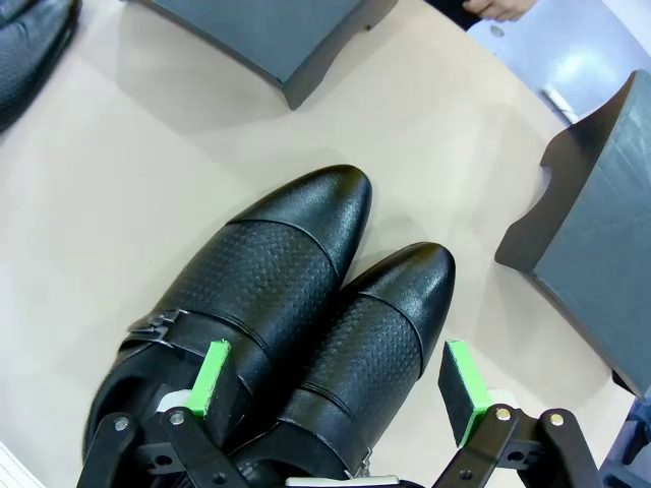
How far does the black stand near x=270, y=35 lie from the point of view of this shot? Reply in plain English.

About 216 millimetres from the camera.

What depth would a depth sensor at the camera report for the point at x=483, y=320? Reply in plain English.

That's 283 millimetres.

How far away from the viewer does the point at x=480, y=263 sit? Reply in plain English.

Maybe 289 millimetres.

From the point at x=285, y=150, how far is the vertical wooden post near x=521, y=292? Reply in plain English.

No vertical wooden post in view, so I can't say.

